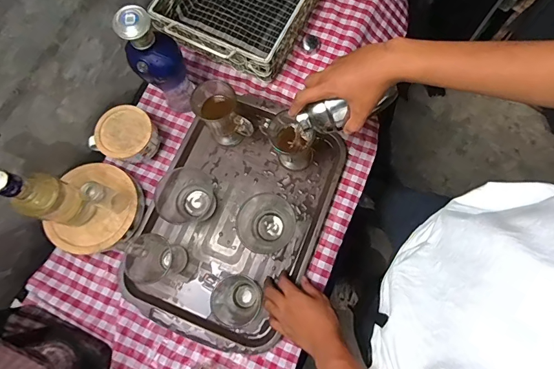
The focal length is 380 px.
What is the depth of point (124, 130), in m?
0.67
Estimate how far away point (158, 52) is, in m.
0.62
